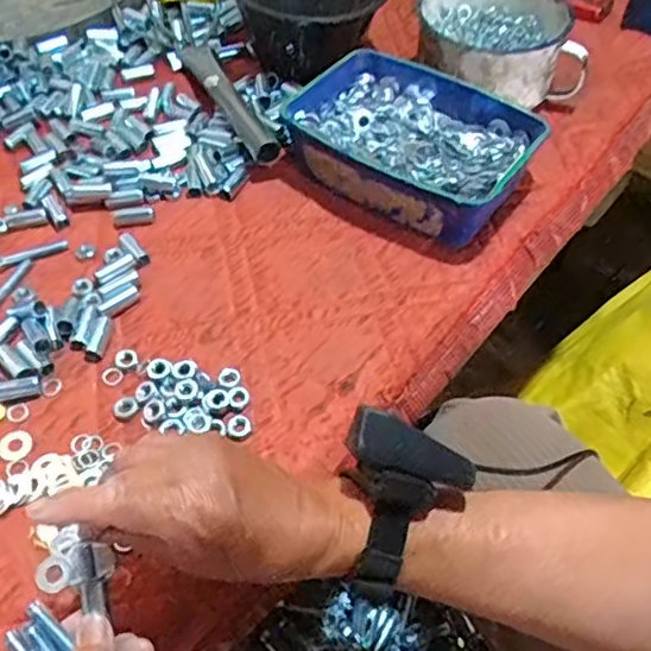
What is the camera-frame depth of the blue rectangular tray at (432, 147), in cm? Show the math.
Edge pixels: (296, 95), (512, 192)
True span parallel to the image plane ~ 21.3 cm
Span in the image = sqrt((512 - 296)**2 + (192 - 95)**2) = 237 px
Focal length ~ 690 px
Distance from the camera = focal length * true span / span in the image = 690 * 21.3 / 237 = 62.0 cm
